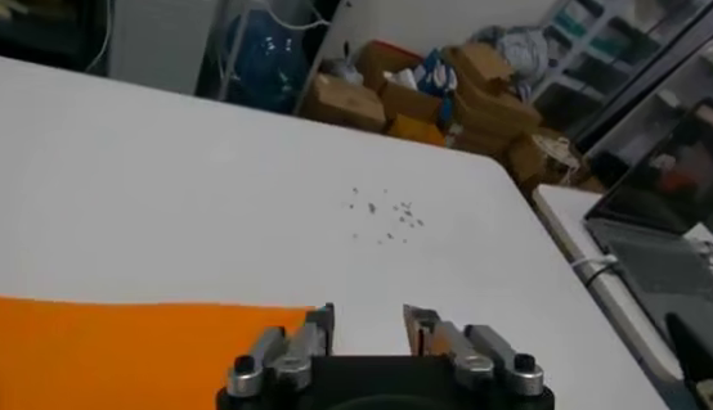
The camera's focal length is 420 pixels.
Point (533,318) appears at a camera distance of 0.52m.
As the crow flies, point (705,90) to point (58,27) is 2.94m.
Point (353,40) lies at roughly 2.12m from the camera.
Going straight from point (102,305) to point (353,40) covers 2.04m.
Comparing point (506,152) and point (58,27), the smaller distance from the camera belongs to point (58,27).
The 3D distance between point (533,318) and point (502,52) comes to 2.05m.
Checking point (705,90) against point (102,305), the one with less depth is point (102,305).
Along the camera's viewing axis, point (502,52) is 2.25m out.
